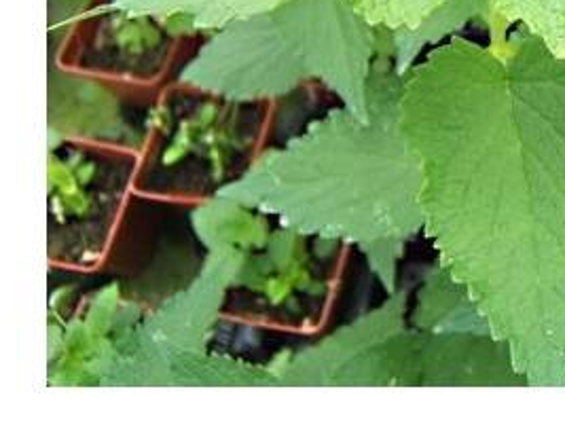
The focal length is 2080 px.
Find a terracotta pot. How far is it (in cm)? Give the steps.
Pixel: (161, 138)
Endpoints: (132, 189), (271, 100)
Size in pixels = sqrt((271 - 132)**2 + (189 - 100)**2) = 165 px
True size ~ 9.0 cm
Depth = focal length * true size / size in pixels = 2080 * 9.0 / 165 = 113.5 cm
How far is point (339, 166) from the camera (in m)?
0.866
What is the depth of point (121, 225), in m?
1.109
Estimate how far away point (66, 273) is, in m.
1.107
